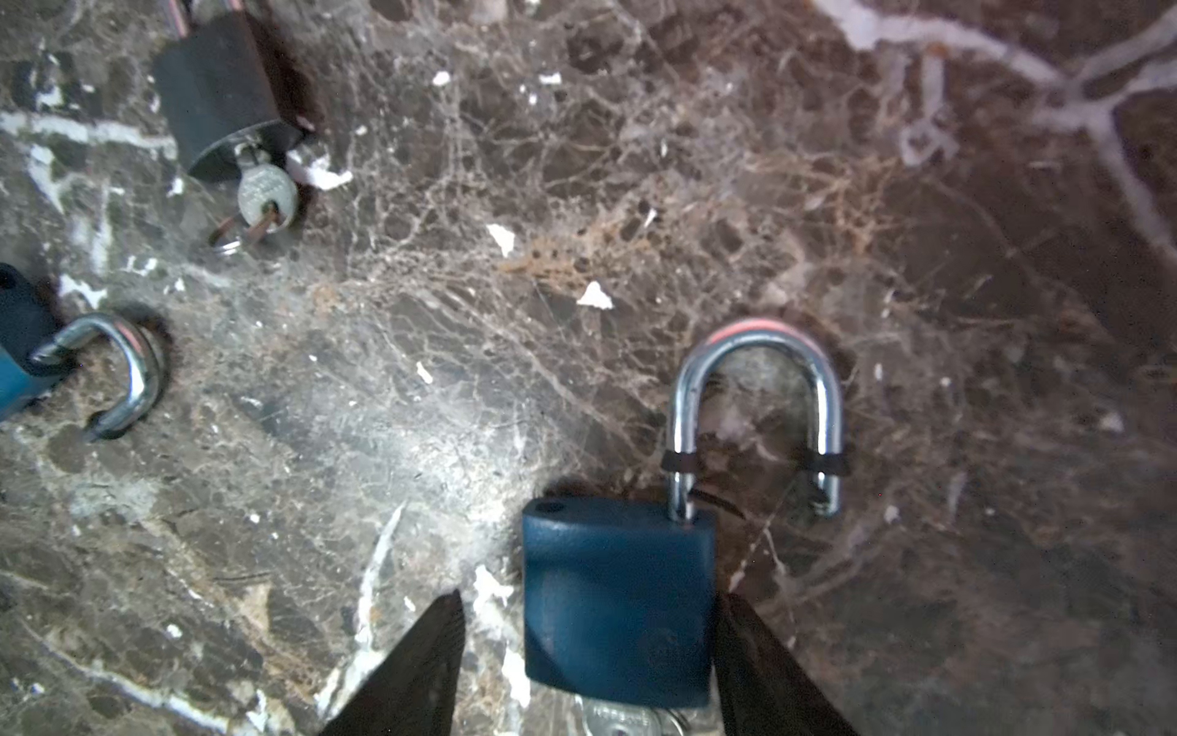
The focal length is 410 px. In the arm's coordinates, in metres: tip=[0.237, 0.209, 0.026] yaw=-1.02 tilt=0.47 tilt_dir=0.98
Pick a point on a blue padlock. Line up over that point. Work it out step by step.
Blue padlock: pixel (614, 573)
Where the gripper would land: (579, 617)
Error right in the image ≈ 0.008 m
Error up in the image ≈ 0.011 m
Image right, in the arm's axes = (cos(yaw), sin(yaw)) = (cos(-1.02), sin(-1.02)) = (0.523, -0.852)
Image up, in the arm's axes = (-sin(yaw), cos(yaw)) = (0.852, 0.523)
Move = error right * image right + error up * image up = 0.008 * (0.523, -0.852) + 0.011 * (0.852, 0.523) = (0.014, -0.001) m
New position = tip + move = (0.237, 0.209) + (0.014, -0.001) = (0.251, 0.208) m
Distance to move = sqrt(0.014^2 + (-0.001)^2) = 0.014 m
Lined up before the move (within 0.02 m)? 0.014 < 0.02, so yes
